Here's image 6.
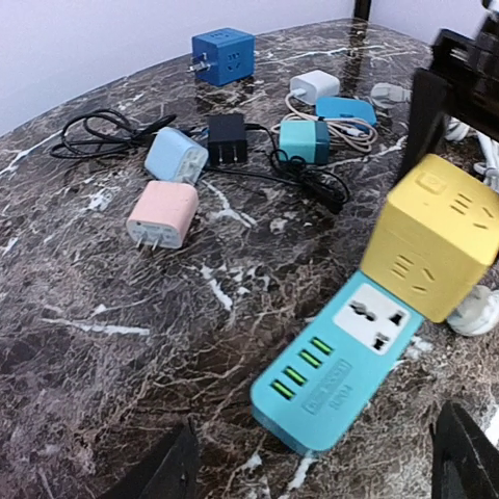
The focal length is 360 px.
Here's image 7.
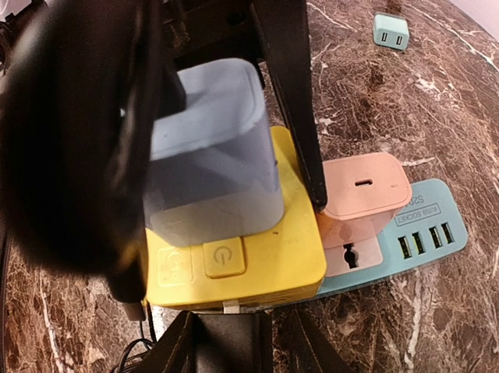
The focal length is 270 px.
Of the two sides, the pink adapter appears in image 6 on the left.
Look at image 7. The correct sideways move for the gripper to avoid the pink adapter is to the left.
